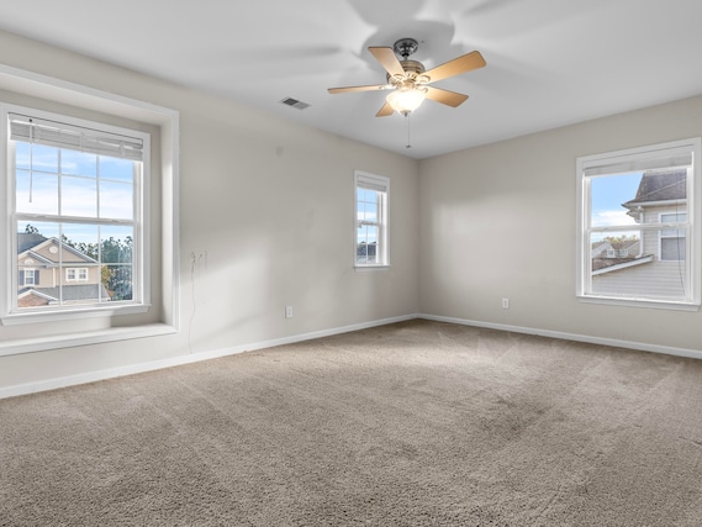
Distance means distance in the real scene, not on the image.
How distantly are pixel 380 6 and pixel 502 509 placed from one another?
9.38ft

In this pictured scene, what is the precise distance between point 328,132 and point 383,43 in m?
2.18

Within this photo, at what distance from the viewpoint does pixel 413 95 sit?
9.68ft

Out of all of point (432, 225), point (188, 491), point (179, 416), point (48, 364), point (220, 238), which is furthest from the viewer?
point (432, 225)

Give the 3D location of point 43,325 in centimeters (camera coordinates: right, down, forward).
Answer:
(-252, 51, 319)

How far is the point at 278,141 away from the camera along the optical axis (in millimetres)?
4508

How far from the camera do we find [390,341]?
4.73m

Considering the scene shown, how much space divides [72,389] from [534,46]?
443 cm

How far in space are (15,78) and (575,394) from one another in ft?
15.6

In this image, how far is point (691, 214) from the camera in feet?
13.1

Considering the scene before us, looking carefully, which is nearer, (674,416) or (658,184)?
(674,416)

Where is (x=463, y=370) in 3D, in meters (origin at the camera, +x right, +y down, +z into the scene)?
(1.01, 0.97, 3.52)

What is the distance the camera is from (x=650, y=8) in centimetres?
252

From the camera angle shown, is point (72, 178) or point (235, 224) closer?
point (72, 178)

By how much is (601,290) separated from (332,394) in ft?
11.8

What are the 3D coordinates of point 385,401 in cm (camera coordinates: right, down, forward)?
(25, 98, 277)

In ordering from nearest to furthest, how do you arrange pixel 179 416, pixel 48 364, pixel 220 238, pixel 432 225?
pixel 179 416
pixel 48 364
pixel 220 238
pixel 432 225

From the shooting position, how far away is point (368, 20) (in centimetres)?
266

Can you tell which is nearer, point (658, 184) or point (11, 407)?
point (11, 407)

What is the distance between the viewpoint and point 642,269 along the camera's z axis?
436 cm

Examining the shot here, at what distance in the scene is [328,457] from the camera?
2.00m

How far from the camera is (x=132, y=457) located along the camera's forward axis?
6.56 ft

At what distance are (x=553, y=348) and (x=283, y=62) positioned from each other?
3983mm
